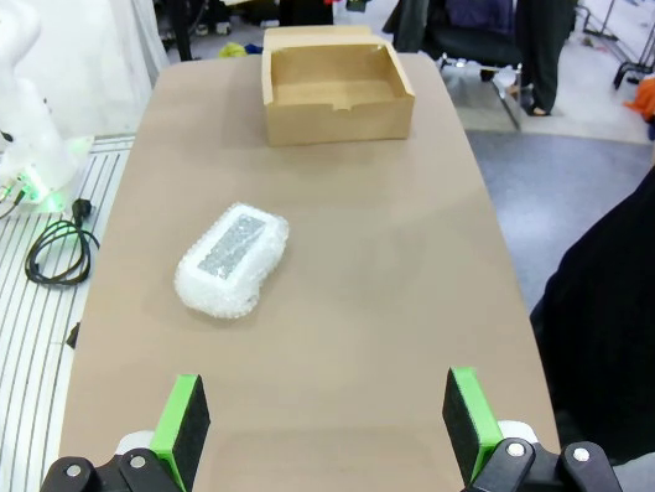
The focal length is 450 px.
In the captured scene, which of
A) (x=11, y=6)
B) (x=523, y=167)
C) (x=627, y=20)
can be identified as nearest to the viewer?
(x=11, y=6)

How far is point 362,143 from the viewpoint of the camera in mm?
750

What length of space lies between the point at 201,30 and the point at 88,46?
3.881 ft

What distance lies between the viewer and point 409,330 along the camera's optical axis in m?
0.544

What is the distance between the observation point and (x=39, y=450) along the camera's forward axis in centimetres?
54.3

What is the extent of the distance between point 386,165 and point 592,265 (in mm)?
359

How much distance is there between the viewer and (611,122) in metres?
2.365

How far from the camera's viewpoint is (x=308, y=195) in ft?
2.218

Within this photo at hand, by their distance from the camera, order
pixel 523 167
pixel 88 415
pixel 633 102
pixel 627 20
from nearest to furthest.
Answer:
pixel 88 415, pixel 523 167, pixel 633 102, pixel 627 20

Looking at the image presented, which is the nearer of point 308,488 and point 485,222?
point 308,488

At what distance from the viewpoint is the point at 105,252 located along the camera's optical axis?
2.000 feet

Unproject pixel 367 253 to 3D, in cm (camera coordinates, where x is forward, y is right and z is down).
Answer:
(61.4, 5.4, 1.0)

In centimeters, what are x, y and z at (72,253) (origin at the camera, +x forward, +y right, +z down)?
(76.3, -48.2, 1.2)

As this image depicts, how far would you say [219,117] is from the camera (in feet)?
2.596

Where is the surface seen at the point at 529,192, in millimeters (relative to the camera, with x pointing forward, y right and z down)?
(1945, 934, -248)

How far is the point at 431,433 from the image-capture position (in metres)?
0.466

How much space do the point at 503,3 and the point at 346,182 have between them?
2.051 metres

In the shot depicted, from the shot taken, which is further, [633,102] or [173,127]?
[633,102]

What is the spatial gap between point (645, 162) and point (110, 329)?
9.078ft

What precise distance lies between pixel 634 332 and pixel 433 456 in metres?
0.305

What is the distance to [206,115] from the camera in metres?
0.794

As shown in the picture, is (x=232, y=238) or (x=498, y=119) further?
(x=498, y=119)

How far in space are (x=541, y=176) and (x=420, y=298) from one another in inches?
69.32
